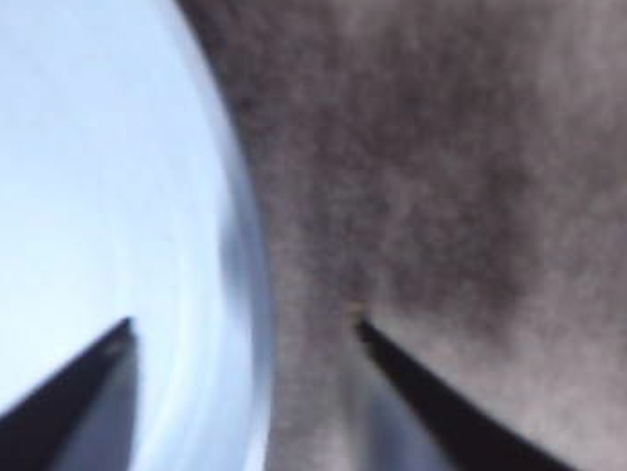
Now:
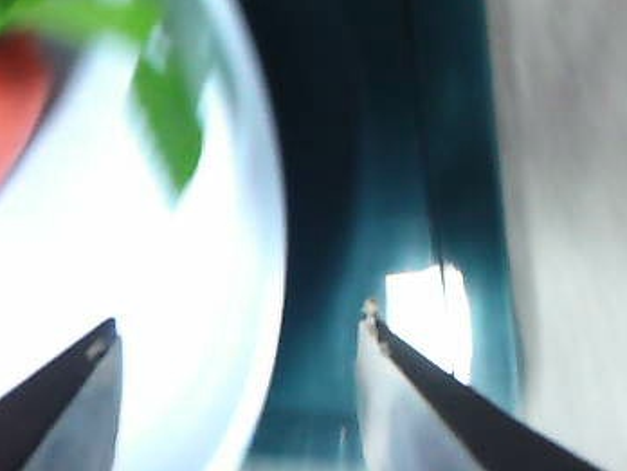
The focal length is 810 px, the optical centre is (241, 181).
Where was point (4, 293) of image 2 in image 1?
out of view
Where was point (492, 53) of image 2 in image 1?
out of view
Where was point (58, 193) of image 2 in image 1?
out of view
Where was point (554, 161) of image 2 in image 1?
out of view
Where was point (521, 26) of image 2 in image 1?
out of view
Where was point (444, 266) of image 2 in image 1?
out of view
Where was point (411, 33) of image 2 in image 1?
out of view
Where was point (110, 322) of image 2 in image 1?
on the gripper
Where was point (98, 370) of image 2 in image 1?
on the gripper
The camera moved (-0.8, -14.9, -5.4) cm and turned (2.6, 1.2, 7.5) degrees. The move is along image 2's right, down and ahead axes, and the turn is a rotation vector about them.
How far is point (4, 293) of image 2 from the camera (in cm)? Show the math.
Same point in image 1: out of view, so can't triangulate
Depth by eye ≈ 20.1 cm
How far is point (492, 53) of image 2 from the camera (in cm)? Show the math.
Same point in image 1: out of view, so can't triangulate
Depth by eye ≈ 14.5 cm
